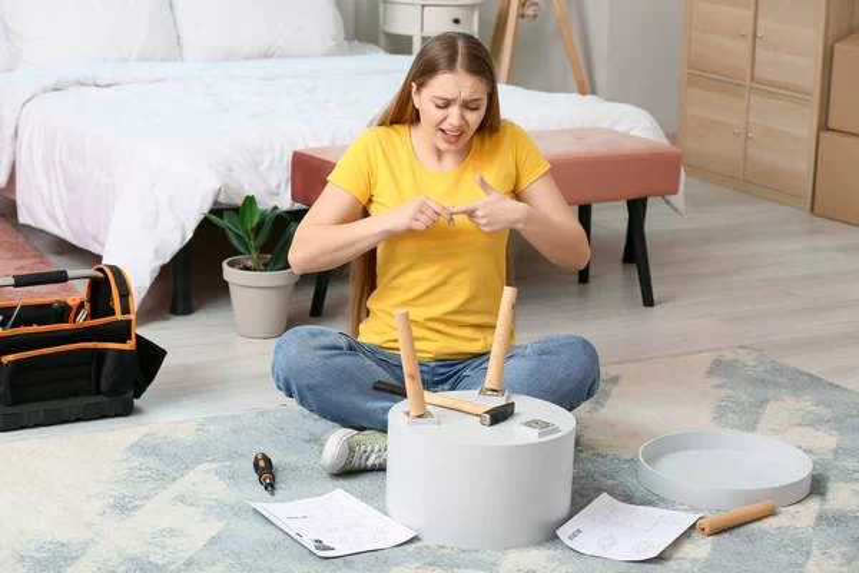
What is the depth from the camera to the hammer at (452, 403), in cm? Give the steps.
Edge pixels: (372, 388), (514, 412)
Physical size parallel to the image plane: about 20.7 cm
Size in the image = sqrt((514 - 372)^2 + (412 - 388)^2) = 144 px
Focal length: about 2020 px
Depth = focal length * physical size / size in the image = 2020 * 20.7 / 144 = 290.4 cm
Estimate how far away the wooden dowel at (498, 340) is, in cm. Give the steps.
Edge pixels: (509, 285), (492, 394)
Physical size parallel to the image plane: about 16.5 cm
Size in the image = sqrt((509 - 492)^2 + (394 - 285)^2) = 110 px
Depth = focal length * physical size / size in the image = 2020 * 16.5 / 110 = 303.0 cm
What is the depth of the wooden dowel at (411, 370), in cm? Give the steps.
Edge pixels: (403, 309), (418, 418)
Physical size parallel to the image plane: about 15.5 cm
Size in the image = sqrt((418 - 403)^2 + (418 - 309)^2) = 110 px
Depth = focal length * physical size / size in the image = 2020 * 15.5 / 110 = 284.6 cm
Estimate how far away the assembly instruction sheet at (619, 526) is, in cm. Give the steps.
Edge pixels: (556, 534), (700, 515)
Physical size parallel to the image plane: about 21.5 cm
Size in the image = sqrt((700 - 556)^2 + (534 - 515)^2) = 145 px
Depth = focal length * physical size / size in the image = 2020 * 21.5 / 145 = 299.5 cm
